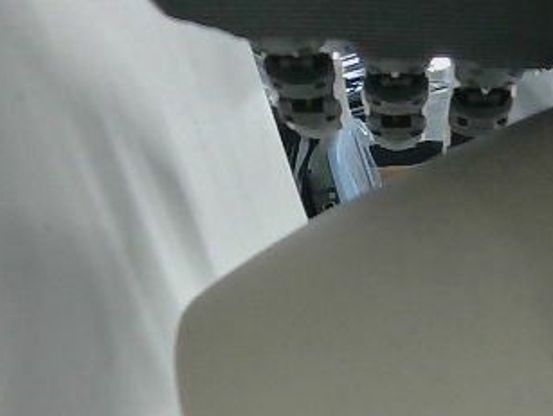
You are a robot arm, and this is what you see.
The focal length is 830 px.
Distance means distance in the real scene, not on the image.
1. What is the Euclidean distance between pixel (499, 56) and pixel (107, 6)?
approx. 20.7 cm
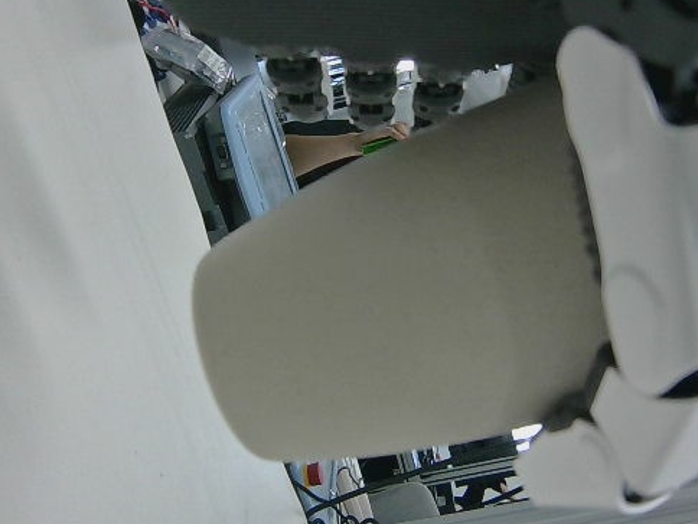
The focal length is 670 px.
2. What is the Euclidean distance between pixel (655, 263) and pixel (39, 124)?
approx. 32.3 cm
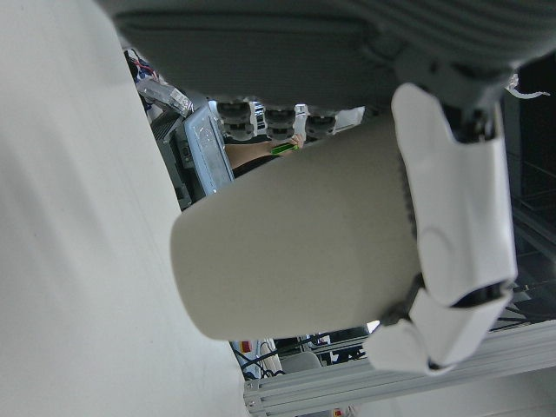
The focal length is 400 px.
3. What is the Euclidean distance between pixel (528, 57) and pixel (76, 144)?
approx. 33.7 cm
